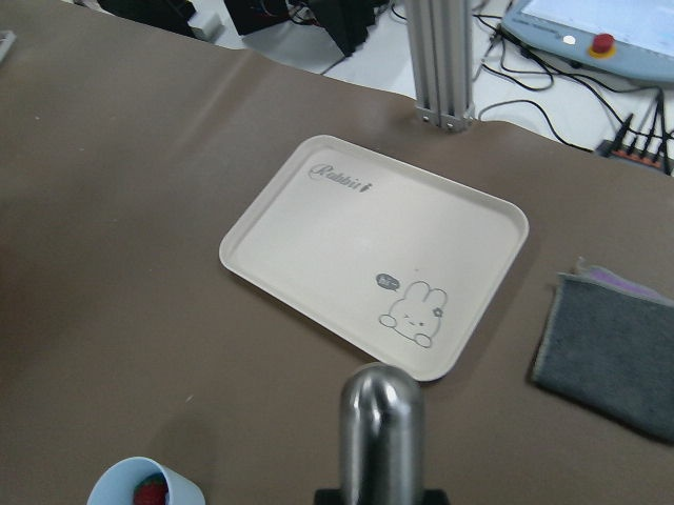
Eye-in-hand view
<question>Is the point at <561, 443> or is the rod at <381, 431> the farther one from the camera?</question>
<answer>point at <561, 443></answer>
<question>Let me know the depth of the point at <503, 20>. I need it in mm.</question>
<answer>800</answer>
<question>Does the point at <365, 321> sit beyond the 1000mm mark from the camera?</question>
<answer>No</answer>
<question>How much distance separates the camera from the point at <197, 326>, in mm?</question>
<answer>553</answer>
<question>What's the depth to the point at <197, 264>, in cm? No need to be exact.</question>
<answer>60</answer>
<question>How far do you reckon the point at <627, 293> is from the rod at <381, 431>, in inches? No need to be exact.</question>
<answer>17</answer>
